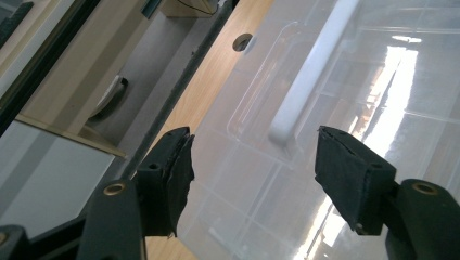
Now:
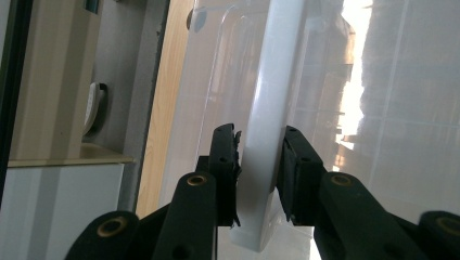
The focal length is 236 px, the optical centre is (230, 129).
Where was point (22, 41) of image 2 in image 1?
[83, 17]
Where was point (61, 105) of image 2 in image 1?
[84, 82]
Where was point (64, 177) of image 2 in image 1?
[56, 146]
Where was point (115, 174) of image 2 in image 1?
[102, 163]
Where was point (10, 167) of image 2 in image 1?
[15, 119]
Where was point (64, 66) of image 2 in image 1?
[102, 50]
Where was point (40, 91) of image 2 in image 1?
[73, 63]
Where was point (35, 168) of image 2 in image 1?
[34, 128]
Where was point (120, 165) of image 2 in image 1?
[111, 156]
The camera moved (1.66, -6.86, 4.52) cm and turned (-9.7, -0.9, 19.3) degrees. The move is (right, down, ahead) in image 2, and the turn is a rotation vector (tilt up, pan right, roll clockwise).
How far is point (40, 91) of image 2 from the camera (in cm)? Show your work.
Same point in image 1: (73, 63)
Lens distortion: small
Without the rotation = (73, 63) rotated by (9.7, 0.9, -19.3) degrees = (51, 78)
Shift in y = 78 - 91 = -13 px
Pixels from centre = 78 - 129 = -51 px
Depth = (focal length × move down - pixels from centre × move ahead) / shift = (236 × (-6.86) - (-51) × 4.52) / (-13) = (-1618.96 - (-230.52)) / (-13) = -1388.44 / (-13) = 106.8 cm
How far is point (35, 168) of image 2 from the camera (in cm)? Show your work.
Same point in image 1: (34, 128)
Lens distortion: small
Without the rotation = (34, 128) rotated by (9.7, 0.9, -19.3) degrees = (46, 152)
Shift in y = 152 - 168 = -16 px
Pixels from centre = 152 - 129 = 23 px
Depth = (focal length × move down - pixels from centre × move ahead) / shift = (236 × (-6.86) - 23 × 4.52) / (-16) = (-1618.96 - 103.96) / (-16) = -1722.92 / (-16) = 107.7 cm
